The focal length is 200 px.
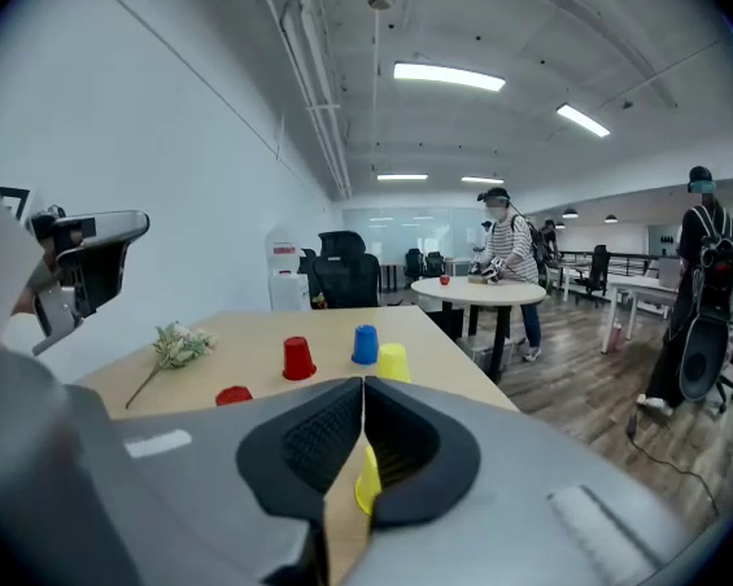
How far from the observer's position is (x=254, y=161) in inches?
52.44

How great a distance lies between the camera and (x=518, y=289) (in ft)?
3.814

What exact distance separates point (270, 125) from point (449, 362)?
2.460 meters

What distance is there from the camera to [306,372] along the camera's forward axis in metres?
0.386

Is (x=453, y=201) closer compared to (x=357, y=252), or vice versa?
(x=357, y=252)

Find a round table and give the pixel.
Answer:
(479,289)

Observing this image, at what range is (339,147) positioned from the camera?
8.412 feet

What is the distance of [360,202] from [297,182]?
9.820ft

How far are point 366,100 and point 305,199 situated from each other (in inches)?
80.99

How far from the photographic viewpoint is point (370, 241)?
535.8cm

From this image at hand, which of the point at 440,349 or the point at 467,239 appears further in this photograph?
the point at 467,239

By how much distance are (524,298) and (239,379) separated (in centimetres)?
132.0

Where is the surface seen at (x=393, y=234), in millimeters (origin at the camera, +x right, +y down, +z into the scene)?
(767, -1648, 5293)

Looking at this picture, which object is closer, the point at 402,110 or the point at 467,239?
the point at 402,110

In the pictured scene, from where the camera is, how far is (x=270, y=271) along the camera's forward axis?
1683 mm

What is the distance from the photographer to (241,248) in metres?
1.267

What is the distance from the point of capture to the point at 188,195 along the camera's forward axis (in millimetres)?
729

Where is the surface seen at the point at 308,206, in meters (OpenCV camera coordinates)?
(-0.958, -1.410, 2.954)
